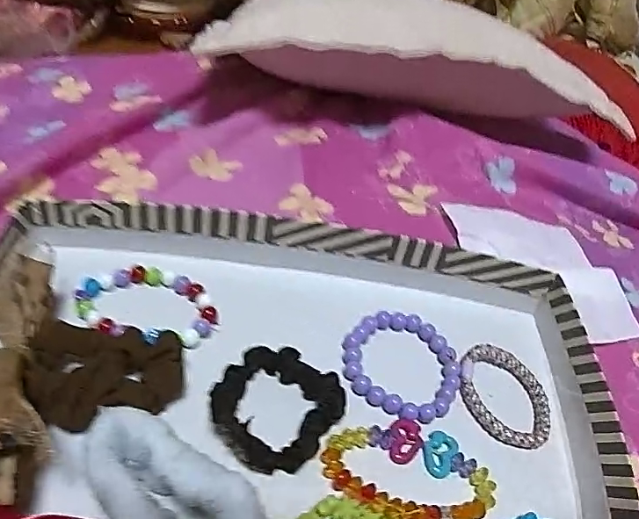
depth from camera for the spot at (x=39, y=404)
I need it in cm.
Somewhere near 19.9 centimetres.
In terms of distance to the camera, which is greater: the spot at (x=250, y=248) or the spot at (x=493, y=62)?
The spot at (x=493, y=62) is the more distant one.
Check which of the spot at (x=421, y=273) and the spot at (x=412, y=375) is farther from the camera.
The spot at (x=421, y=273) sits farther back.
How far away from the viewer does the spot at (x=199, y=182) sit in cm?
It's 38.0 centimetres away.
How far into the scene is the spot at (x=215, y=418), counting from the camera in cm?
It's 22.1 centimetres away.
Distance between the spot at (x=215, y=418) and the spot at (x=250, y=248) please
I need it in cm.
It's about 11.9 centimetres.
